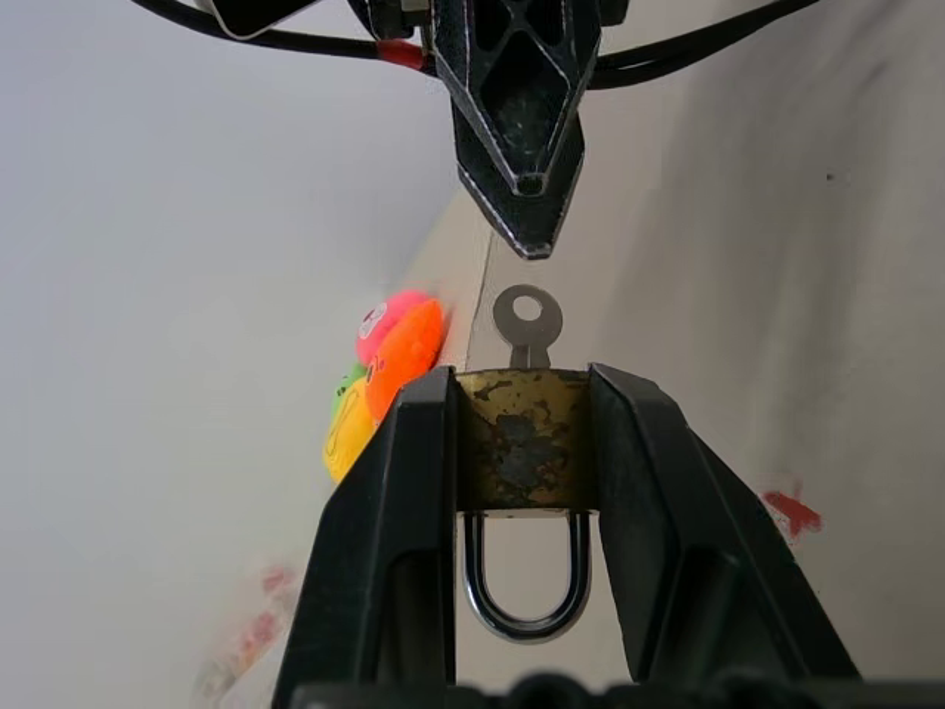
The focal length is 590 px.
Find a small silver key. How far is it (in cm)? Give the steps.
Pixel: (529, 338)
Opposite edges: (496, 326), (561, 326)
Span in the image = 561 - 496 = 65 px
True span ≈ 1.2 cm
Depth = focal length * true span / span in the image = 590 * 1.2 / 65 = 10.9 cm
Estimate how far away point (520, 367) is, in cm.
10.6
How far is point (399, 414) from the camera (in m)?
0.079
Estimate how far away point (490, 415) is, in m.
0.092
